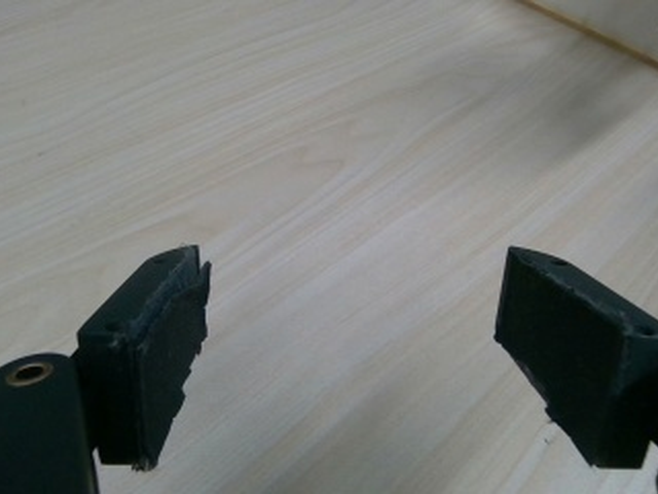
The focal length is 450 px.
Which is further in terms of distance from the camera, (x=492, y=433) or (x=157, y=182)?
(x=157, y=182)

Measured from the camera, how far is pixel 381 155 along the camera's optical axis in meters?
0.251

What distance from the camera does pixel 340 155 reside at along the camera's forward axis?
0.249 metres

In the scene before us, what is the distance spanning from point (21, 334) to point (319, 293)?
123mm

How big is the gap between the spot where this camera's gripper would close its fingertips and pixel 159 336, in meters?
0.053

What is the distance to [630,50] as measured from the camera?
1.110ft

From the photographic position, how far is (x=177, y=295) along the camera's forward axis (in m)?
0.083

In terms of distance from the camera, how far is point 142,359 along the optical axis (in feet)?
0.222

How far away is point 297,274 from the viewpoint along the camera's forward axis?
200 millimetres

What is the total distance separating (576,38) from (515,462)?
32.6cm

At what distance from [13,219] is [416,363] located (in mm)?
199

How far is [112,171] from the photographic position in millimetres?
230

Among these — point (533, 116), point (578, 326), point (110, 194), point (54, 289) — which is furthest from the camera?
point (533, 116)

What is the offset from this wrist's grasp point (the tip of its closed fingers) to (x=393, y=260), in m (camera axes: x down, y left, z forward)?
(0.000, -0.024, 0.095)

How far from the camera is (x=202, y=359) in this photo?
6.84 inches

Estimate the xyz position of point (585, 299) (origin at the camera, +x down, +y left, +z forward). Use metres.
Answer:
(0.009, -0.044, 0.078)

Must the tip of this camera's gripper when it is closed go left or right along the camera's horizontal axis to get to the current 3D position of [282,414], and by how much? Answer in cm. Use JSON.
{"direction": "left", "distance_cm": 2.3}

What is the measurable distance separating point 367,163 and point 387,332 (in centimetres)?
10.1

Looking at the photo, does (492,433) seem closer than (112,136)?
Yes

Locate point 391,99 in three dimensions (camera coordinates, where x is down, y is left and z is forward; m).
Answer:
(-0.093, -0.040, 0.284)

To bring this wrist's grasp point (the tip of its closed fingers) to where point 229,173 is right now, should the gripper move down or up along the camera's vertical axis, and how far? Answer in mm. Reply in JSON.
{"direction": "up", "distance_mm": 45}

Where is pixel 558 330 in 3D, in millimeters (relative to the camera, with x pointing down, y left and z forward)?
(15, -42, 84)

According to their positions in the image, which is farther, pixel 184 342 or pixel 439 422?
pixel 439 422

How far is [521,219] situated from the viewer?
230mm

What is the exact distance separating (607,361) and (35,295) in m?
0.204

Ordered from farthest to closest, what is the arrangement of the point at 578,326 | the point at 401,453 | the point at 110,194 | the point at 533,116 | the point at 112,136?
the point at 533,116 > the point at 112,136 > the point at 110,194 > the point at 401,453 > the point at 578,326

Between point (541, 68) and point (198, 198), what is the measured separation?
0.837ft
